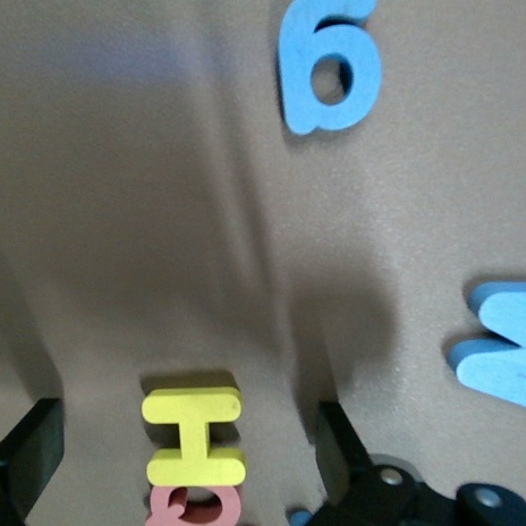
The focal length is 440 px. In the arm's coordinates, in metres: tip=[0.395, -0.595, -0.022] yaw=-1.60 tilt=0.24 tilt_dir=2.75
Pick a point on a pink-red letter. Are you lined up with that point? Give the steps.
Pink-red letter: at (197, 507)
Going straight down, the gripper lands at: (190, 424)
Offset right in the image ~ 0.004 m
Offset up in the image ~ -0.026 m
Image right, in the arm's axes = (cos(yaw), sin(yaw)) = (cos(-1.60), sin(-1.60)) = (-0.029, -1.000)
Image up, in the arm's axes = (-sin(yaw), cos(yaw)) = (1.000, -0.029)
Move = offset right * image right + offset up * image up = 0.004 * (-0.029, -1.000) + (-0.026) * (1.000, -0.029) = (-0.026, -0.003) m
Goal = tip + move = (0.395, -0.595) + (-0.026, -0.003) = (0.369, -0.598) m
Distance to move = sqrt((-0.026)**2 + (-0.003)**2) = 0.026 m
Lined up (within 0.02 m)? 0.026 >= 0.02, so no
